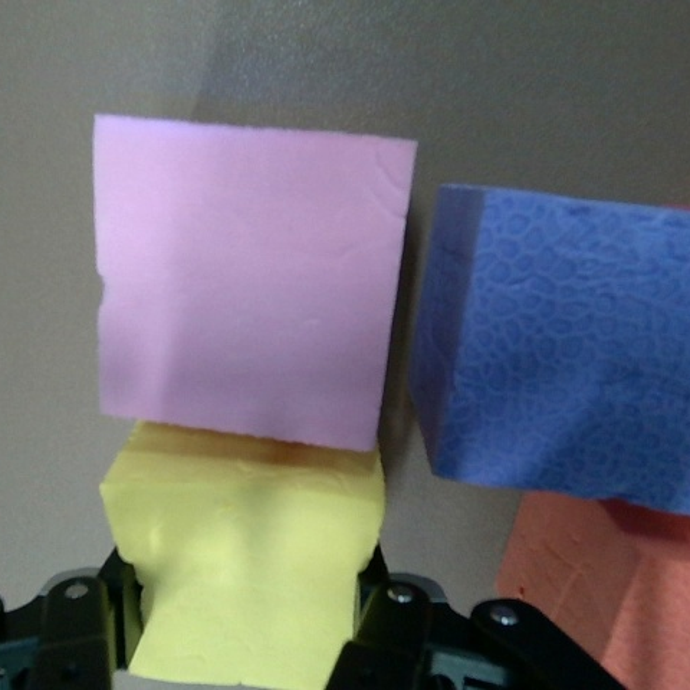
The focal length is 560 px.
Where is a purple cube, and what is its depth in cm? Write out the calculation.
Position in the image: (584, 352)
Opposite edges: (567, 494), (600, 201)
Span in pixels = sqrt((600 - 567)**2 + (494 - 201)**2) = 295 px
True span ~ 5.8 cm
Distance from the camera = focal length * true span / span in pixels = 560 * 5.8 / 295 = 11.0 cm
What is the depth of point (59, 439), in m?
0.191
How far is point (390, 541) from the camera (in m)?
0.188
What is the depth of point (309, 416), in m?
0.116
